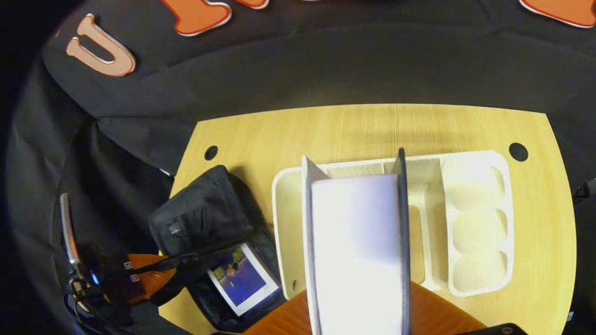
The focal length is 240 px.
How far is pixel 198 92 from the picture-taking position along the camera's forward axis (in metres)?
0.565

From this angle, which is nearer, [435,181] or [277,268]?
[435,181]

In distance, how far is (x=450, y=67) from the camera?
344 mm

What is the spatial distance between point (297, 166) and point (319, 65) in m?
0.270

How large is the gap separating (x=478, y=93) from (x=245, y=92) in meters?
0.552

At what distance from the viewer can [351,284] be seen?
0.260ft

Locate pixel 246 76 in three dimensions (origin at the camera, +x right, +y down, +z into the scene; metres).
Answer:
(-0.123, -0.225, 0.491)

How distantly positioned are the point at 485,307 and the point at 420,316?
426mm

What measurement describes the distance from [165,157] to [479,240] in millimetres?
1184

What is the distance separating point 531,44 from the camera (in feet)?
0.621

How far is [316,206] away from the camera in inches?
3.72

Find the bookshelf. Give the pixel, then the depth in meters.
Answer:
(475,220), 0.243 meters

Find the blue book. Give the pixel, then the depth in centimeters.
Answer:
[242, 276], 45.4 centimeters

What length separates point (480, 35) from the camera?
0.760 feet

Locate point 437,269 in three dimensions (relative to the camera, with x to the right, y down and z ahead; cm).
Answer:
(24.7, 21.4, 34.6)

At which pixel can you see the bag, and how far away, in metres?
(204,212), 0.499 metres

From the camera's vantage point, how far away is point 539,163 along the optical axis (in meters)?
0.342

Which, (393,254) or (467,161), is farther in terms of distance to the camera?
(467,161)

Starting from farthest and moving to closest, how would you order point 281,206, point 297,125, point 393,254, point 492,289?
point 297,125
point 281,206
point 492,289
point 393,254

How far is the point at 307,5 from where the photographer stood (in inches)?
10.44
